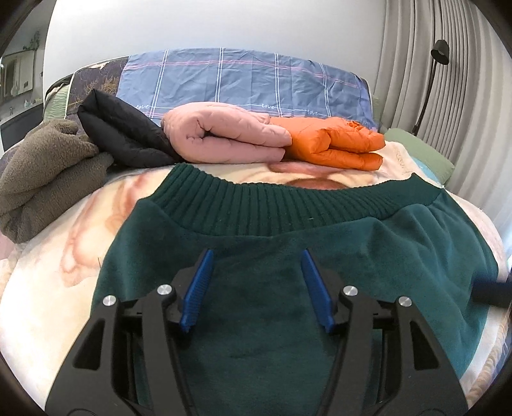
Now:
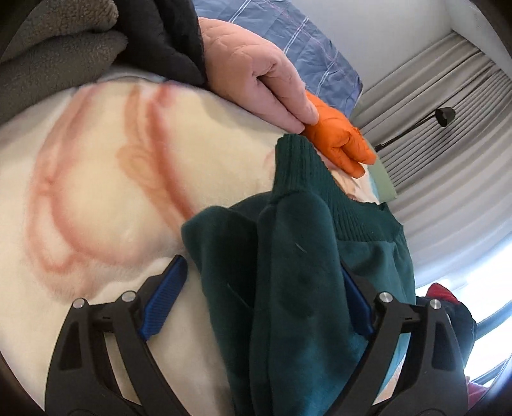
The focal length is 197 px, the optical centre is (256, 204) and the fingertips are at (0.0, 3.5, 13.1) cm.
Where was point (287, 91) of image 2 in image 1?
[231, 131]
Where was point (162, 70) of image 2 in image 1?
[140, 164]
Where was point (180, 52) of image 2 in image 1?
[146, 148]
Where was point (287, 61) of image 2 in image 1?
[214, 110]
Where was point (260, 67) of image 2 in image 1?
[189, 129]
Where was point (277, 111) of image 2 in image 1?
[236, 151]
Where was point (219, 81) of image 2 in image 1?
[181, 153]
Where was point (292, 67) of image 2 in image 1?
[221, 112]
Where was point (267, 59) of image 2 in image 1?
[189, 121]
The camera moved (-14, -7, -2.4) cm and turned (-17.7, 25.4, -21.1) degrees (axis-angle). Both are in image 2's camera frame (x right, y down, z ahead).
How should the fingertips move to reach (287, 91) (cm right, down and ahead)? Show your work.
Same point in image 1: (231, 131)
Lens distortion: significant, but it mostly cancels in the depth
Without the rotation = (231, 131) rotated by (17.7, -25.4, 21.1) degrees = (171, 5)
Shift in x = 171 - 287 = -116 px
Pixels from centre = 171 - 256 = -85 px
Depth = (focal length · move right - pixels from centre · move ahead) / shift = (197 · (-14) - (-85) · (-2.4)) / (-116) = (-2758 - 204) / (-116) = -2962 / (-116) = 25.5 cm
Right of the camera ≈ 4.6 cm
Down from the camera ≈ -16.8 cm
From the fingertips = (right, down, depth) - fingertips = (4.6, -16.8, 25.5) - (0.0, 3.5, 13.1) = (4.6, -20.3, 12.4) cm
Is that point where the fingertips would close? no
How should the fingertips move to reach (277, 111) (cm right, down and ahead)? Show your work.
Same point in image 1: (236, 151)
Lens distortion: small
Without the rotation = (236, 151) rotated by (17.7, -25.4, 21.1) degrees = (169, 39)
Shift in x = 169 - 277 = -108 px
Pixels from centre = 169 - 256 = -87 px
Depth = (focal length · move right - pixels from centre · move ahead) / shift = (197 · (-14) - (-87) · (-2.4)) / (-108) = (-2758 - 208.8) / (-108) = -2966.8 / (-108) = 27.5 cm
Right of the camera ≈ 3.2 cm
Down from the camera ≈ -14.1 cm
From the fingertips = (right, down, depth) - fingertips = (3.2, -14.1, 27.5) - (0.0, 3.5, 13.1) = (3.2, -17.6, 14.4) cm
Is that point where the fingertips would close? no
